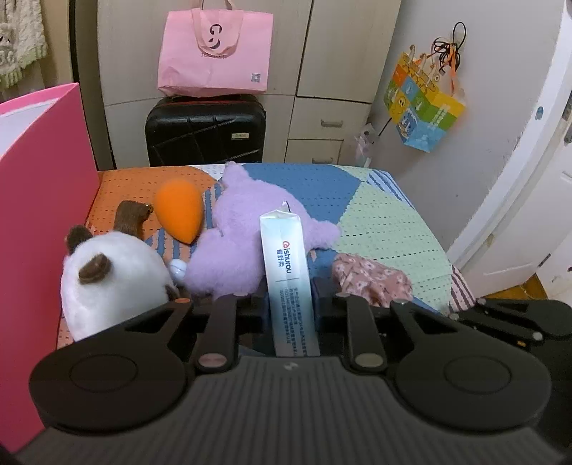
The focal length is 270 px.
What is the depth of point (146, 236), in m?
0.194
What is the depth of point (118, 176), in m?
0.238
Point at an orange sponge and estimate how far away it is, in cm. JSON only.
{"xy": [181, 211], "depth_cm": 18.3}
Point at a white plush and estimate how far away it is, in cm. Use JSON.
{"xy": [111, 283], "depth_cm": 9.2}
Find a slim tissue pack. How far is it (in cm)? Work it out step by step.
Location: (286, 275)
Edges: (267, 283), (309, 277)
Size in pixels = √((309 - 267)² + (283 - 277)²) = 42 px
True size ≈ 2.1 cm
Distance = focal length · true size / size in pixels = 270 · 2.1 / 42 = 13.5 cm
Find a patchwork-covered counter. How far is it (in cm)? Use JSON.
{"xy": [386, 229], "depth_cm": 24.9}
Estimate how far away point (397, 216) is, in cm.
26.8
